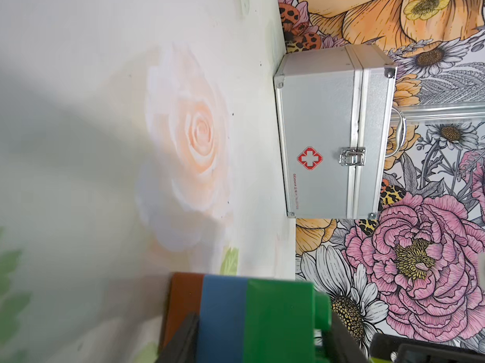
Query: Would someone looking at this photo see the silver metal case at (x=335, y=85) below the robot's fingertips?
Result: no
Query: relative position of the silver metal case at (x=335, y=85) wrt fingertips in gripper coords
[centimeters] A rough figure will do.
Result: 10 centimetres right; 3 centimetres up; 32 centimetres forward
